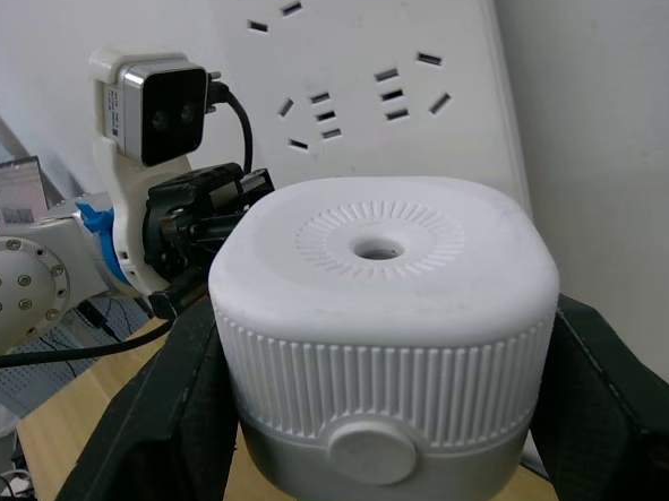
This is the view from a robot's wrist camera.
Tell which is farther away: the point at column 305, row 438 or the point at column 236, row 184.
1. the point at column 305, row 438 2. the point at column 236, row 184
2. the point at column 236, row 184
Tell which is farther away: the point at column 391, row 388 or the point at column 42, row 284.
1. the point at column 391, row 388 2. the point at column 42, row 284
2. the point at column 42, row 284
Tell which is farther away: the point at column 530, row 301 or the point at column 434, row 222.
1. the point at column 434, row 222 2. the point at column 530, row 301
1. the point at column 434, row 222
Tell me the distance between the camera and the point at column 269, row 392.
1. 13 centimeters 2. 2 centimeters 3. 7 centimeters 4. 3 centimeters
3. 7 centimeters
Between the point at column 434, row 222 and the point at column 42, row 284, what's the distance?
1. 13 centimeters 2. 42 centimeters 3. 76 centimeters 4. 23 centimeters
4. 23 centimeters
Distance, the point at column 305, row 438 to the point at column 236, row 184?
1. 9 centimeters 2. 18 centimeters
2. 18 centimeters
